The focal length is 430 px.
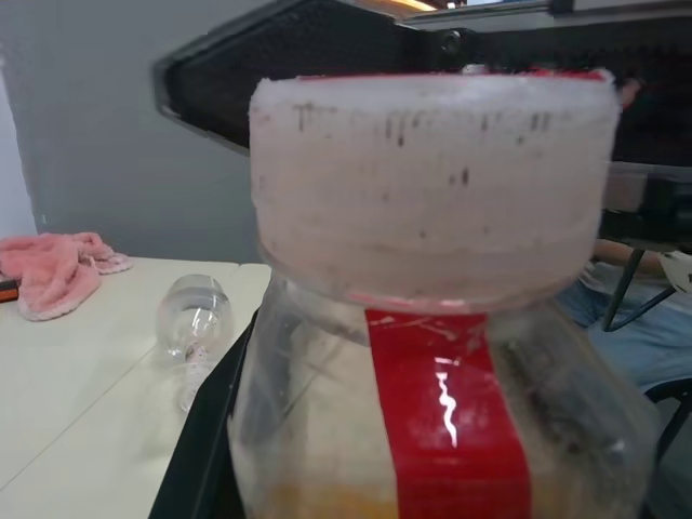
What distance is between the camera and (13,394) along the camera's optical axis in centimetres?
36.8

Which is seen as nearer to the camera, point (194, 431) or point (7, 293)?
point (194, 431)

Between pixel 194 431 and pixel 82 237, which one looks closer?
pixel 194 431

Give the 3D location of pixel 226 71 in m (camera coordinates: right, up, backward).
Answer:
(-0.020, 0.031, -0.070)

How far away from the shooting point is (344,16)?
3.07 inches

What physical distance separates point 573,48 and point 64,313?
58.8cm

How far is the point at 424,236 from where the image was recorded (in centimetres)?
6.2

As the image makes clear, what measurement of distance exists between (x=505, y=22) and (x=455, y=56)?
11 mm

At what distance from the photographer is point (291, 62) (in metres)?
0.075

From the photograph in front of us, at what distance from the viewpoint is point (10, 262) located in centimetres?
64.6

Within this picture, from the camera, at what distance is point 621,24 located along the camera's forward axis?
0.248 feet

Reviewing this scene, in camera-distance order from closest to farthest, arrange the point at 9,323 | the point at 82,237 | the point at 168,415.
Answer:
the point at 168,415
the point at 9,323
the point at 82,237

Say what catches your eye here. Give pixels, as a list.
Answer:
- glass [193,319]

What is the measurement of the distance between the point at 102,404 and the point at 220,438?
0.358 metres

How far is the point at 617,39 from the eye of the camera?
3.01 inches

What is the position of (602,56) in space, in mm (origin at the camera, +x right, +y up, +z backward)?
(46, 37, -78)

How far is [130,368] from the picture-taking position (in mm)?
401

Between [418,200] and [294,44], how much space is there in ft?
0.124
